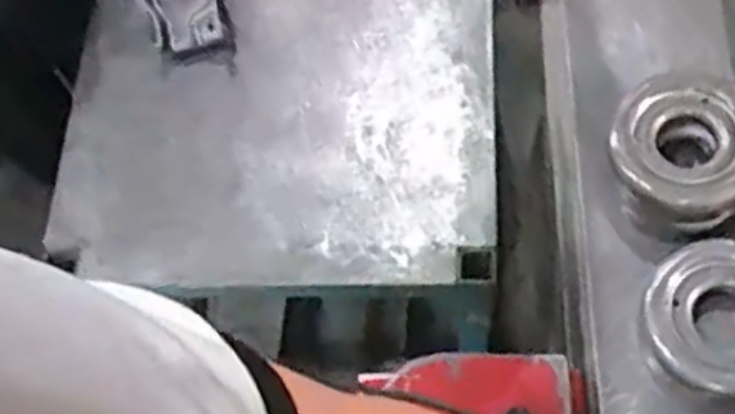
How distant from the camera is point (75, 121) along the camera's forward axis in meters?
1.143

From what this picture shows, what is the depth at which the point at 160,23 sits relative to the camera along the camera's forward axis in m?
1.145

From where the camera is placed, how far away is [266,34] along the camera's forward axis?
1.180 m

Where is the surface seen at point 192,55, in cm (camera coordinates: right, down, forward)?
(-21.1, -18.3, 115.7)

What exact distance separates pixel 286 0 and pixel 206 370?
95.8cm

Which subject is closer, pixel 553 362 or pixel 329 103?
pixel 553 362

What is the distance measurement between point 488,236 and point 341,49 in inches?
11.47

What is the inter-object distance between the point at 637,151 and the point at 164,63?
0.698 metres

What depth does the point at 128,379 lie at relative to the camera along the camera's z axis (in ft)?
0.893

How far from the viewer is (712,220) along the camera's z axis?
58.7 cm

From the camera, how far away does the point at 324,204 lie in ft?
3.514

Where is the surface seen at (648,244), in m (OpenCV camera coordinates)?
(0.189, 0.025, 0.619)

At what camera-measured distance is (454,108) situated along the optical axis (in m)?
1.116

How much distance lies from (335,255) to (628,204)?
460mm

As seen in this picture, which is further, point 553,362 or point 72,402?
point 553,362

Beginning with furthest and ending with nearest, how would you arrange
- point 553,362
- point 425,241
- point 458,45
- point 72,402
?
point 458,45, point 425,241, point 553,362, point 72,402

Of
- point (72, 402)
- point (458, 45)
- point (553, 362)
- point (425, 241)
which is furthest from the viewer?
point (458, 45)

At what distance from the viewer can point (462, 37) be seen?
114.0 cm

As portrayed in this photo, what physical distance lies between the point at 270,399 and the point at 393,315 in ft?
2.510

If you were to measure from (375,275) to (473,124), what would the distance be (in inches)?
8.54

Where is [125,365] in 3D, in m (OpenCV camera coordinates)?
(-0.070, 0.046, 0.274)

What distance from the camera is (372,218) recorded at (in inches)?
41.15
